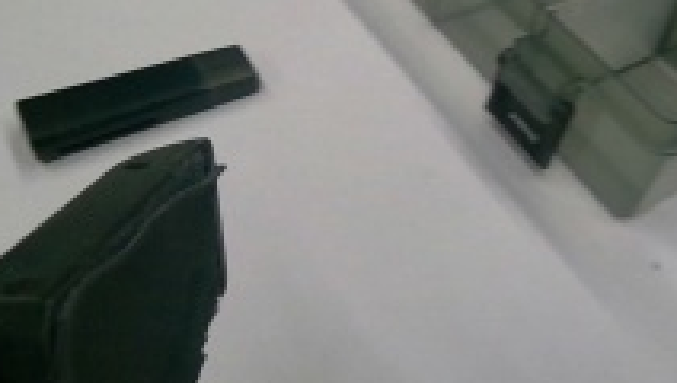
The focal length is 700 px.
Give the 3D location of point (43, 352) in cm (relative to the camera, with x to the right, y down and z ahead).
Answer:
(-2.4, 1.3, 6.4)

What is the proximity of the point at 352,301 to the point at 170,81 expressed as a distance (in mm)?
83

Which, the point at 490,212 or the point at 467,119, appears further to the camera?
the point at 467,119

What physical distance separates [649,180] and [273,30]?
12.8 cm

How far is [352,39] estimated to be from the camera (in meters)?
0.228

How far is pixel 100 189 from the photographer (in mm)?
83

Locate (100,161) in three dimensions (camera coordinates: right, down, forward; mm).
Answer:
(-61, -9, 197)

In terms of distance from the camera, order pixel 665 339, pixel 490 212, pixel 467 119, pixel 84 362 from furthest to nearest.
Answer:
pixel 467 119
pixel 490 212
pixel 665 339
pixel 84 362

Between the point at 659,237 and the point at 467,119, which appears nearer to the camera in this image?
the point at 659,237

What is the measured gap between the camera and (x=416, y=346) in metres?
0.165

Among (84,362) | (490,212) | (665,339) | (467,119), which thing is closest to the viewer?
(84,362)

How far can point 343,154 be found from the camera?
0.653 feet

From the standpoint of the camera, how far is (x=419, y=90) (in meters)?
0.215

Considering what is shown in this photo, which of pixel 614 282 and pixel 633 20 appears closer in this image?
pixel 614 282

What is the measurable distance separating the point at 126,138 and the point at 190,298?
0.405 feet

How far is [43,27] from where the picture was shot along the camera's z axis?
22.8cm

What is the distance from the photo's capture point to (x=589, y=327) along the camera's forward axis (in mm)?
168

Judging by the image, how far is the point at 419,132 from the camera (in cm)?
20.4

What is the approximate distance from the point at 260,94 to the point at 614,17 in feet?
0.356

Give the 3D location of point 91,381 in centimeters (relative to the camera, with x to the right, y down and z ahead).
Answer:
(-2.2, 1.7, 6.9)

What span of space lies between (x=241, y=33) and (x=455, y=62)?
2.74 inches

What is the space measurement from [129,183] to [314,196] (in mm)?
108

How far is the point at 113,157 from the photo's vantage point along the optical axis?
19.7 centimetres
